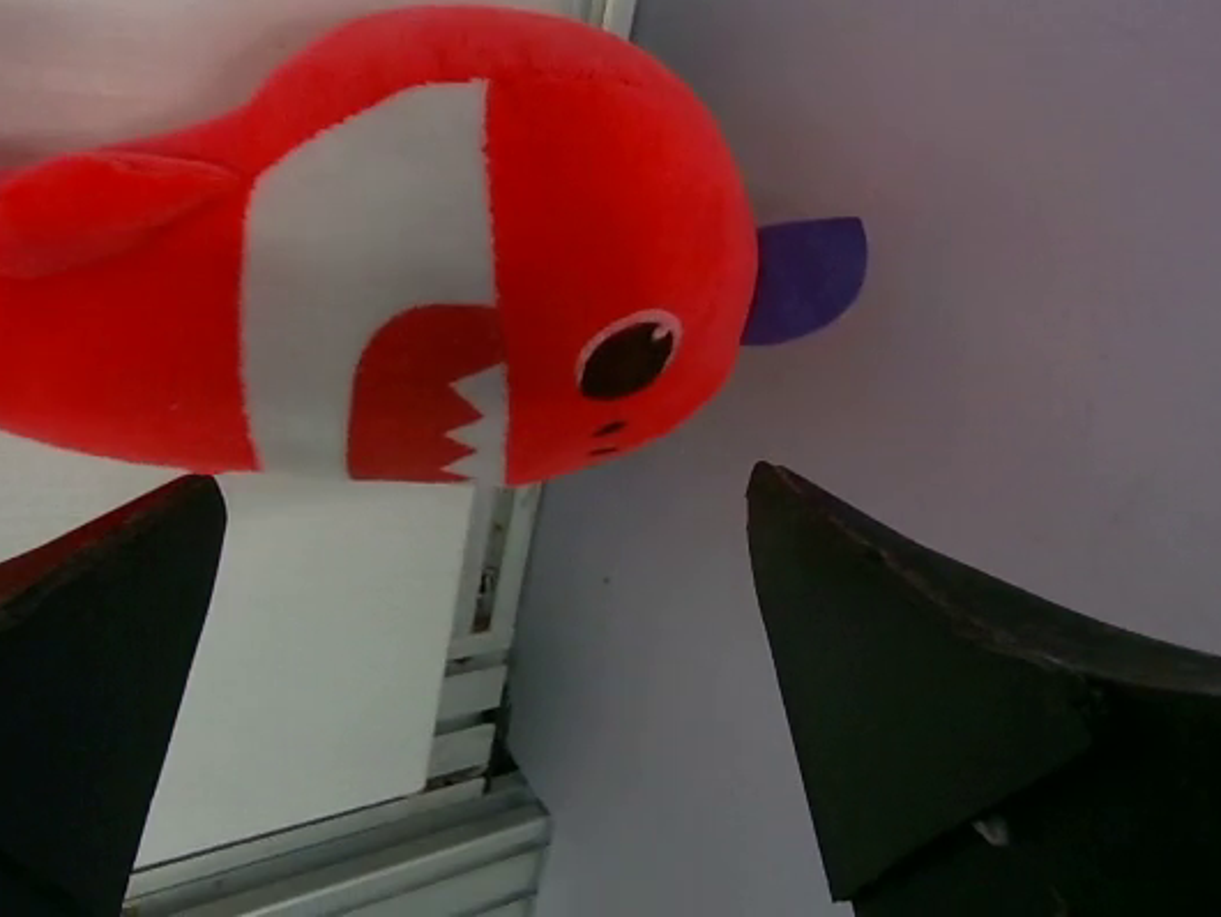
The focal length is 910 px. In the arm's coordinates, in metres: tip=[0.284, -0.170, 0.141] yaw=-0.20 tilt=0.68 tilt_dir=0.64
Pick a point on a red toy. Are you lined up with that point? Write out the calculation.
Red toy: at (454, 254)
Going straight down, the gripper lands at: (409, 418)
Error right in the image ≈ 0.008 m
Error up in the image ≈ 0.032 m
Image right, in the arm's axes = (cos(yaw), sin(yaw)) = (cos(-0.20), sin(-0.20)) = (0.980, -0.199)
Image up, in the arm's axes = (-sin(yaw), cos(yaw)) = (0.199, 0.980)
Move = error right * image right + error up * image up = 0.008 * (0.980, -0.199) + 0.032 * (0.199, 0.980) = (0.014, 0.030) m
New position = tip + move = (0.284, -0.170) + (0.014, 0.030) = (0.298, -0.140) m
Distance to move = sqrt(0.014^2 + 0.030^2) = 0.033 m
Lined up (within 0.02 m)? 0.033 >= 0.02, so no
